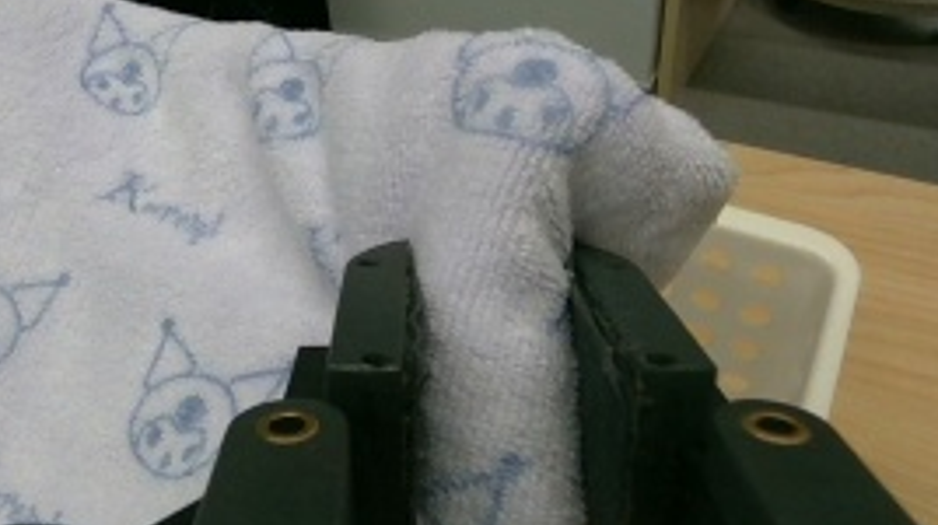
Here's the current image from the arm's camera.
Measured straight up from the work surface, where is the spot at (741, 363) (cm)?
3.5
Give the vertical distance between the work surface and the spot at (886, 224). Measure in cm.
0.0
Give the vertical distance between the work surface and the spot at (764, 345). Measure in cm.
4.5
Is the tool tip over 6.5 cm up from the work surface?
Yes
